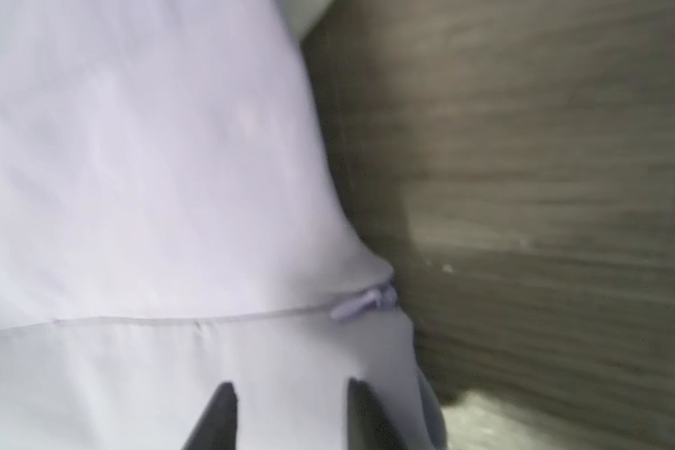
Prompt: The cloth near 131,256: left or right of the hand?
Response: left

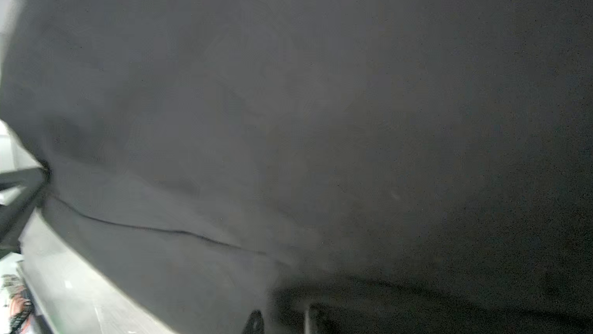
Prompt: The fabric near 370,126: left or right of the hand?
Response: right

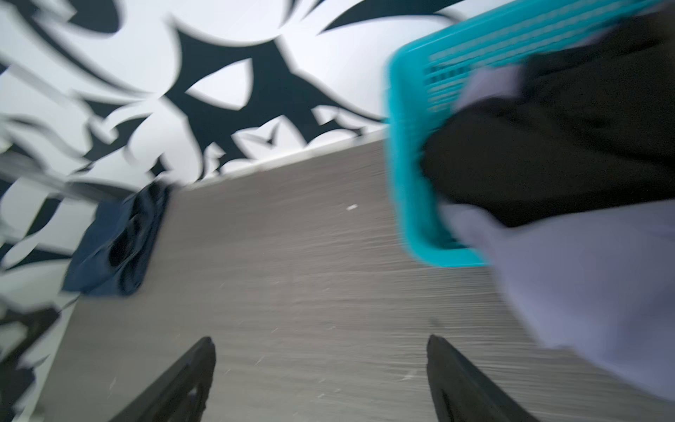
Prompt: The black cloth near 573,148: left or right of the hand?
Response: right

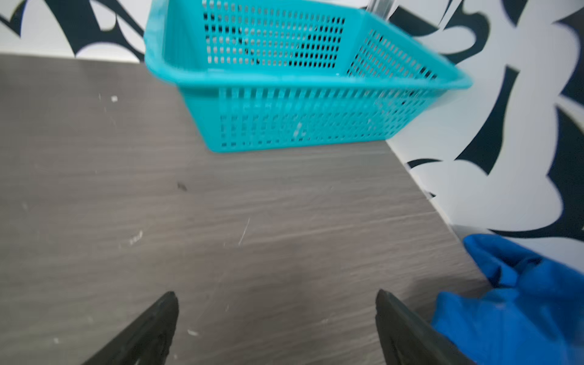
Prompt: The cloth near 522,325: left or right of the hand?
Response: right

